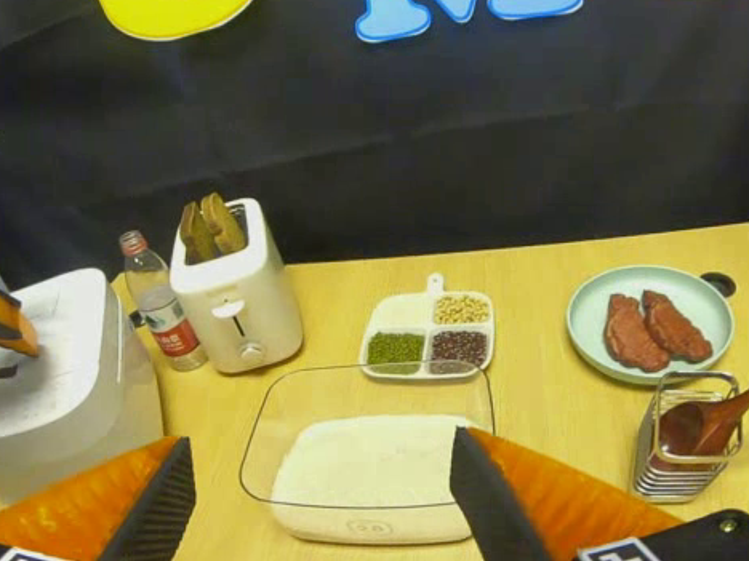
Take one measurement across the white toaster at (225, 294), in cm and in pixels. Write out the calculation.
Real size ≈ 12.2 cm
Edge pixels: (185, 311), (284, 271)
Apparent size = √((284 - 185)² + (311 - 271)²) = 107 px
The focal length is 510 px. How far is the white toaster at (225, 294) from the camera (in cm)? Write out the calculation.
Depth = focal length × real size / apparent size = 510 × 12.2 / 107 = 58.1 cm
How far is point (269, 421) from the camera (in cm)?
53.0
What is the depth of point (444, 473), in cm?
41.0
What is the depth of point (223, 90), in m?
0.775
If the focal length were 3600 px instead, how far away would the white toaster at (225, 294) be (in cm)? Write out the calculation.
Depth = focal length × real size / apparent size = 3600 × 12.2 / 107 = 410.5 cm
